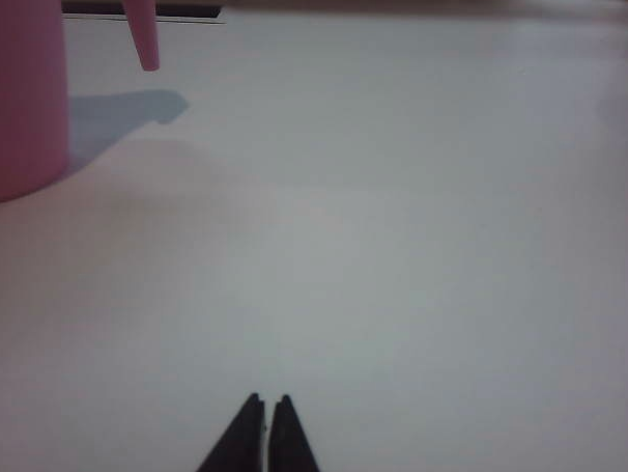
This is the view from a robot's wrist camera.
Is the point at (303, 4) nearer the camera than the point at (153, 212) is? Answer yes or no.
No.

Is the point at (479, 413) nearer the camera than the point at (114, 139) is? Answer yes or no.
Yes.

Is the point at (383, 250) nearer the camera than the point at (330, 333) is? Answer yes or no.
No.

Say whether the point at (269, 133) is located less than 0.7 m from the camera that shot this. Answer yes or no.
Yes.

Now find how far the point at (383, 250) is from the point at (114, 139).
Around 0.236 m.

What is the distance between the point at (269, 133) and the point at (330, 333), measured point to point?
Around 0.205 m.

